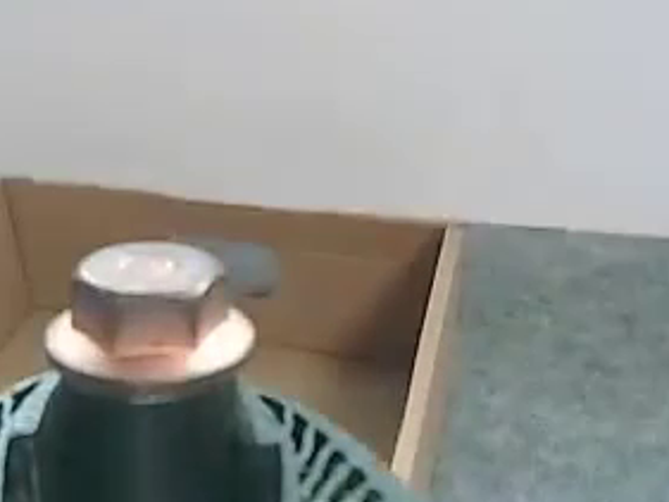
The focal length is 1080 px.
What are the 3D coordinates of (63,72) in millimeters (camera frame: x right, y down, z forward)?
(-123, -81, 477)

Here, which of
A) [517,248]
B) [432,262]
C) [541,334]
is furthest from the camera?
[517,248]

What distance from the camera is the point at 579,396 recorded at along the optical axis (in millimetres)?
405

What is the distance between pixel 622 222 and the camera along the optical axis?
0.481m

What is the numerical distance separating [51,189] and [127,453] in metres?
0.312

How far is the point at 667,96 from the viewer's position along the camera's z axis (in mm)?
444

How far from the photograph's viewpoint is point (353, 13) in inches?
17.41

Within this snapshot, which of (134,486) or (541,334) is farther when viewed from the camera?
(541,334)

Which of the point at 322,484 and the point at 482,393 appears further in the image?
the point at 482,393

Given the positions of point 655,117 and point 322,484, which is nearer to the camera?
point 322,484

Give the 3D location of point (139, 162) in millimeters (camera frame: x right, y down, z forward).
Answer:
(-91, -41, 498)

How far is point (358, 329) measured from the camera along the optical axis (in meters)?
0.410

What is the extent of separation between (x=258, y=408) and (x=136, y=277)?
21mm

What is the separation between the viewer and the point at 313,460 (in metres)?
0.111

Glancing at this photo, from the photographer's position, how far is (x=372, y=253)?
0.391 metres

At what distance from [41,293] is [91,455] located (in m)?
0.342

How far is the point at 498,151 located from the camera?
18.45 inches

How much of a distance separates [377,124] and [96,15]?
13.1 cm

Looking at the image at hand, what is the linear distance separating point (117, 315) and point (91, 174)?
41.1 centimetres

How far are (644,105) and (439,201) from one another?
0.095 metres

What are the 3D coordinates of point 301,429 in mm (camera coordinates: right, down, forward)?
(-4, 19, 117)

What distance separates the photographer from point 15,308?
43.3cm

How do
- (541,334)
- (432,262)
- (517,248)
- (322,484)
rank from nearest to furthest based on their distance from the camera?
(322,484)
(432,262)
(541,334)
(517,248)
